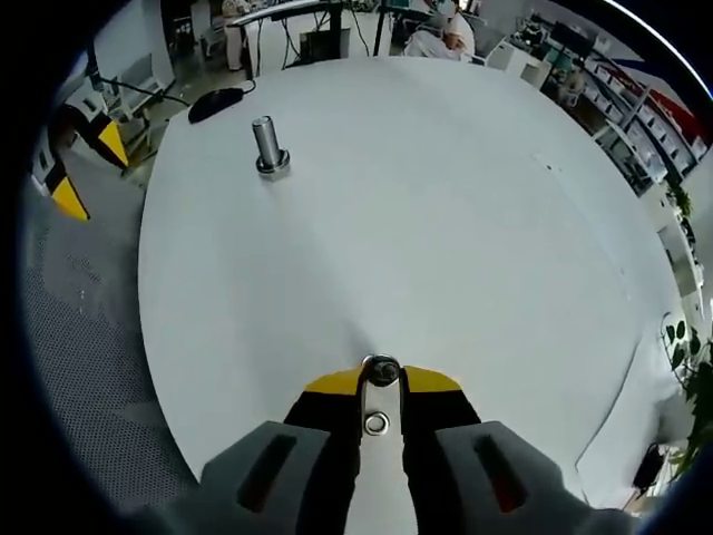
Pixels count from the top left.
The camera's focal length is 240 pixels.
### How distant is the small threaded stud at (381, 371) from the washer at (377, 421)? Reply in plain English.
About 5.5 centimeters, straight-line.

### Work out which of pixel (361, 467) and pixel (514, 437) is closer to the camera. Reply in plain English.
Should be pixel (514, 437).

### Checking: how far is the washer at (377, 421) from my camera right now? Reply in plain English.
It's roughly 13.9 centimeters from the lens.

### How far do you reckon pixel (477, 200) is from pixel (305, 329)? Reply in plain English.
roughly 21.1 centimeters

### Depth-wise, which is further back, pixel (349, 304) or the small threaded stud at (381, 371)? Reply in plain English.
Probably pixel (349, 304).

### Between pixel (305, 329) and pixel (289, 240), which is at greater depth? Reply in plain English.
It would be pixel (289, 240).

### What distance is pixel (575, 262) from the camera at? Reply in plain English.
The depth is 21.5 centimeters.

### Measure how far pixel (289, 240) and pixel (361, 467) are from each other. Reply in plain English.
19.1 centimeters or so.

